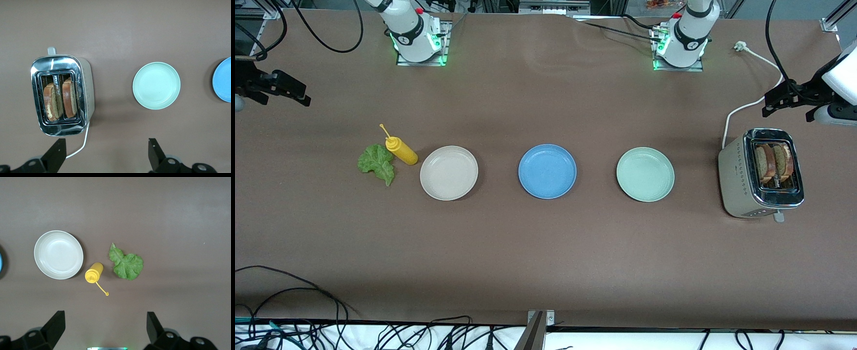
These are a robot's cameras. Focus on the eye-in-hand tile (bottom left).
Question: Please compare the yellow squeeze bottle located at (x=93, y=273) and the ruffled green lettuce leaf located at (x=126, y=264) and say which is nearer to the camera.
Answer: yellow squeeze bottle

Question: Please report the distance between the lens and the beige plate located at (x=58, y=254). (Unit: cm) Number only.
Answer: 57.4

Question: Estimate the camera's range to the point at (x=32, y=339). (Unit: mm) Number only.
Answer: 99

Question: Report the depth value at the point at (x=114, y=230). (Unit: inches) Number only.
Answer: 21.9

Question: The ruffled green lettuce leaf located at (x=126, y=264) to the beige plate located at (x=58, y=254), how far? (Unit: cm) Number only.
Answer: 28.5

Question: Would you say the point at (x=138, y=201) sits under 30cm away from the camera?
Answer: No

